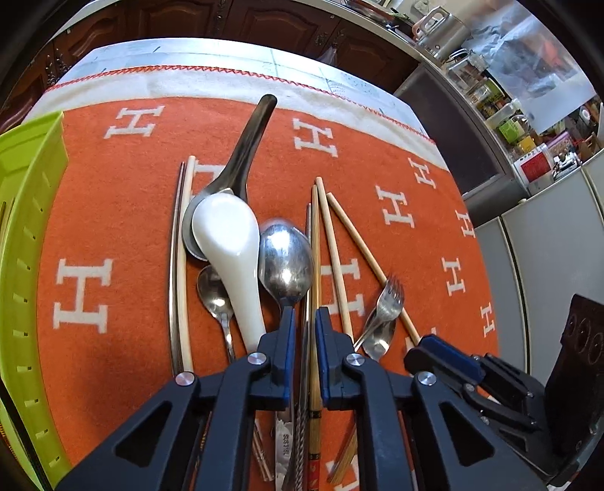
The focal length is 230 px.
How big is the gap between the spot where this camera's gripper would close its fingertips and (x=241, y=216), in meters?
0.068

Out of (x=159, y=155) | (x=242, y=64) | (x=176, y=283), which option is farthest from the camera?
(x=242, y=64)

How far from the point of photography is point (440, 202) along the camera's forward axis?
0.277m

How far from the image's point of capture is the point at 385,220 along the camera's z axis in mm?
209

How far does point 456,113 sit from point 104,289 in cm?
90.1

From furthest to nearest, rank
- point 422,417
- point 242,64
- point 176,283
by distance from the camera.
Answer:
1. point 242,64
2. point 176,283
3. point 422,417

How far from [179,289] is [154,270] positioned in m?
0.020

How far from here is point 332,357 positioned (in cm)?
8.0

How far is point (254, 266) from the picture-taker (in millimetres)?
128

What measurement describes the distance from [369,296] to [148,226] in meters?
0.163

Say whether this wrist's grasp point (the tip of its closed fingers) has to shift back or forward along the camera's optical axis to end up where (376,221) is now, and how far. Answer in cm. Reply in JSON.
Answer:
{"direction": "forward", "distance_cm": 7.2}

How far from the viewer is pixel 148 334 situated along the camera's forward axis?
104 millimetres

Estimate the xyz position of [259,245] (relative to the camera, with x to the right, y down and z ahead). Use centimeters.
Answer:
(-2.5, -0.7, 13.7)

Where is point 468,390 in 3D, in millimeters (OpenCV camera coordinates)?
(91, 73, 86)

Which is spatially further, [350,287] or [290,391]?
[350,287]

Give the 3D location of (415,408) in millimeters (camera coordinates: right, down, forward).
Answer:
(38, 51, 59)

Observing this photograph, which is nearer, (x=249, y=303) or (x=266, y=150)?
(x=249, y=303)

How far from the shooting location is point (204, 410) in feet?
0.210

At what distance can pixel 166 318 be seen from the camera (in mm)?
112

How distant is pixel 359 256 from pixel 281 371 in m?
0.127

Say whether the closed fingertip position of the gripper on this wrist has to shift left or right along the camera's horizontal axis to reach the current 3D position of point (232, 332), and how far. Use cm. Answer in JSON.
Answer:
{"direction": "left", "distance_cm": 3.9}

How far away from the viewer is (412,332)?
17.3 centimetres

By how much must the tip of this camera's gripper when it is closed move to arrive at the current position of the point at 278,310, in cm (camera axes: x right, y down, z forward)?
(-1.3, -0.2, 0.9)

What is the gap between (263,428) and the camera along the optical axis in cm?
11.0

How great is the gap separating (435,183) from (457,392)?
0.294 metres

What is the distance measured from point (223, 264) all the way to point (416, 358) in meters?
0.130

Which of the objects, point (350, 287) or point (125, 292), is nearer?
point (125, 292)
